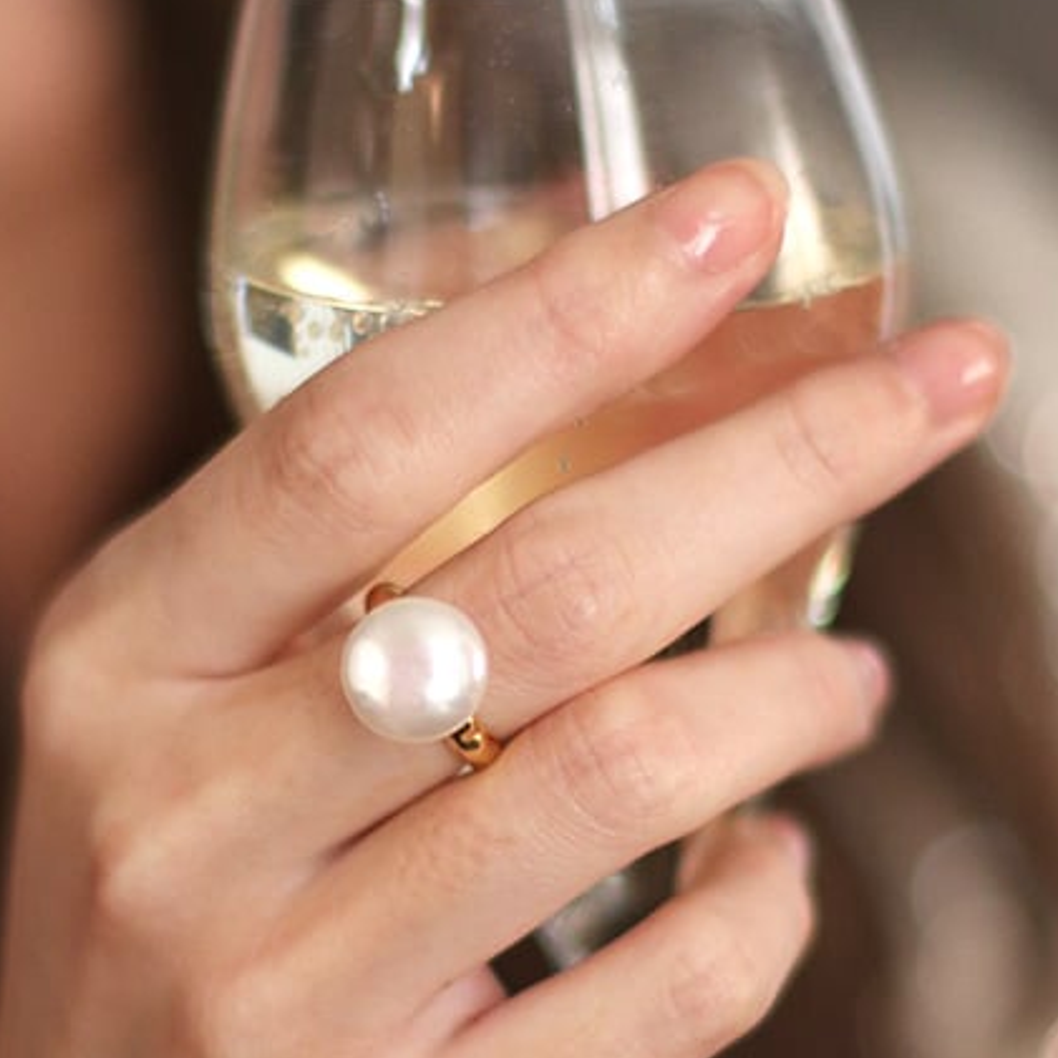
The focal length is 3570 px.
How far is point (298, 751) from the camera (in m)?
0.343
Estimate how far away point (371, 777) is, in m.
0.343
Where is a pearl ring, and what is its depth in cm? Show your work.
Position in the image: (419, 673)
Edge pixels: (366, 593), (484, 764)
Apparent size = √((484 - 366)² + (764 - 593)²) = 208 px
True size ≈ 1.9 cm
Distance from the camera = focal length · true size / apparent size = 3570 · 1.9 / 208 = 32.6 cm
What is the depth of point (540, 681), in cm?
33.8
